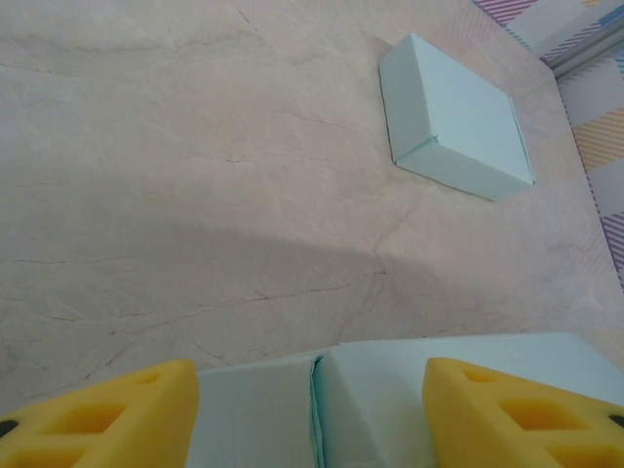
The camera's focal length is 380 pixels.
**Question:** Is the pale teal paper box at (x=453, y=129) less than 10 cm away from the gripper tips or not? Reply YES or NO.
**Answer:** NO

